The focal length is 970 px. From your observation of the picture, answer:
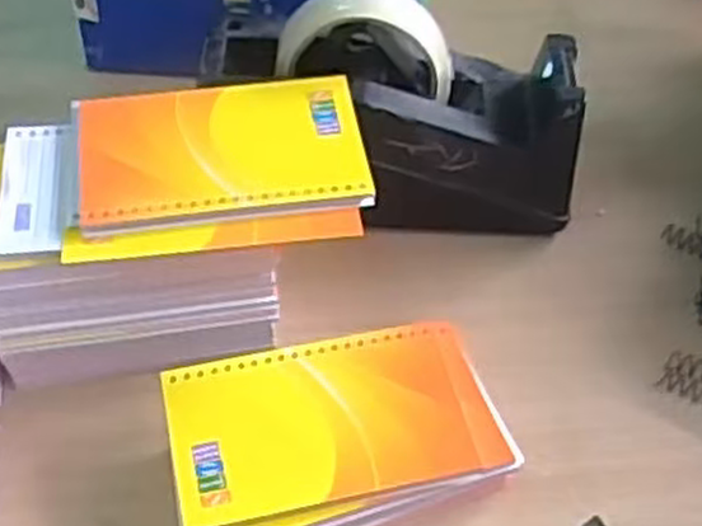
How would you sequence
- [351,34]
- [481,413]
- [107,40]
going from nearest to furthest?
[481,413], [351,34], [107,40]

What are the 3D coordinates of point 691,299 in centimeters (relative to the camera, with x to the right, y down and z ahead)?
(18.1, 1.9, 51.8)

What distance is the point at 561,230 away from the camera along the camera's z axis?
0.551 metres

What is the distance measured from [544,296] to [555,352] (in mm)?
36

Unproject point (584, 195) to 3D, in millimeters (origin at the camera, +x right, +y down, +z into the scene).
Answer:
(137, -40, 572)

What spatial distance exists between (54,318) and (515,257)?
9.72 inches

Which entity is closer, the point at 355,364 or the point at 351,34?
the point at 355,364

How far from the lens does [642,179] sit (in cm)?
58.2

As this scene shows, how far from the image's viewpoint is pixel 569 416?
1.546 feet

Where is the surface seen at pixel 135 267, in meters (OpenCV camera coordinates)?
(-0.098, 0.002, 0.438)

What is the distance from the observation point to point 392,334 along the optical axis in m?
0.460

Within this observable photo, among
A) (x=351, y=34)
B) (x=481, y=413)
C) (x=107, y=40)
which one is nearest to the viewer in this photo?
(x=481, y=413)

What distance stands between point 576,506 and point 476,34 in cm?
35.3

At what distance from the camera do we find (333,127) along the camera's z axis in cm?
46.2

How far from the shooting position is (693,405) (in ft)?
1.554

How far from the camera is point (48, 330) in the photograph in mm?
449

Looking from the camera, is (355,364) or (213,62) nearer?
(355,364)

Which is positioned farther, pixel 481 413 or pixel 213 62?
pixel 213 62

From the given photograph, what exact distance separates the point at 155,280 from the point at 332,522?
5.33 inches

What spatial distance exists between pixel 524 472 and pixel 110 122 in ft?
0.836

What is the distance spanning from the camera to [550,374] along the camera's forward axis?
19.16 inches

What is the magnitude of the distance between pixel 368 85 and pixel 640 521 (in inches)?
9.76

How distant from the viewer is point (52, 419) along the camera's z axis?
18.41 inches
